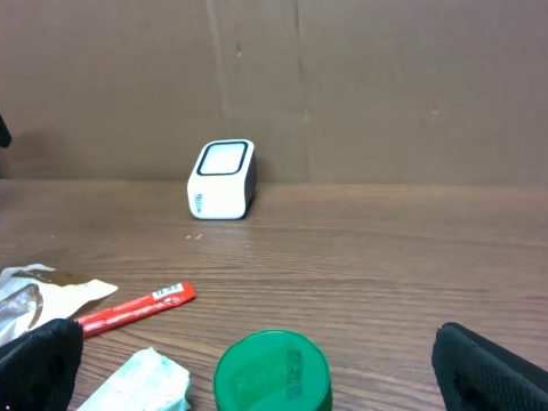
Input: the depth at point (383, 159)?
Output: Somewhere near 60.7 cm.
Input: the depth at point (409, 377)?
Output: Somewhere near 29.3 cm.
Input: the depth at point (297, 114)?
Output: Somewhere near 61.6 cm.
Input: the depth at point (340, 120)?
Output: Somewhere near 59.9 cm.
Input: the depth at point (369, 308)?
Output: Somewhere near 36.4 cm.
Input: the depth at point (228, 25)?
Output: Somewhere near 58.4 cm.
